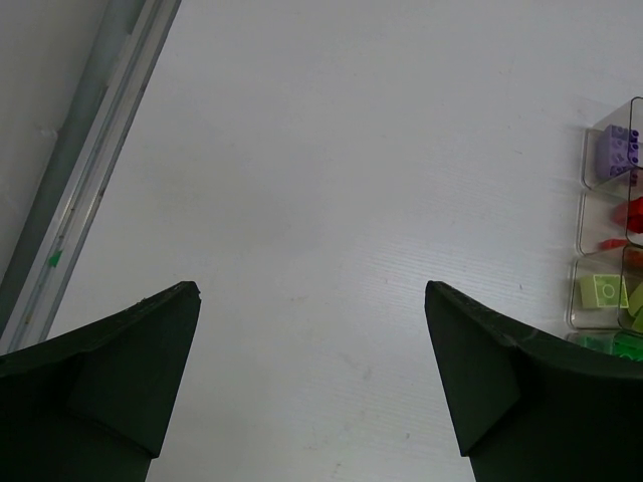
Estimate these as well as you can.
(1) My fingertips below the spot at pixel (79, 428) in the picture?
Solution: No.
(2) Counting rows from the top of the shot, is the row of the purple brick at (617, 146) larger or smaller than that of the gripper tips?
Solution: The row number is smaller for the purple brick at (617, 146).
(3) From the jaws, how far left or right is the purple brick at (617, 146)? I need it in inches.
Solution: Looks like 12.7 in right.
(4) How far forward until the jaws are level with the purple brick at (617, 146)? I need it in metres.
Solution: About 0.264 m, forward only.
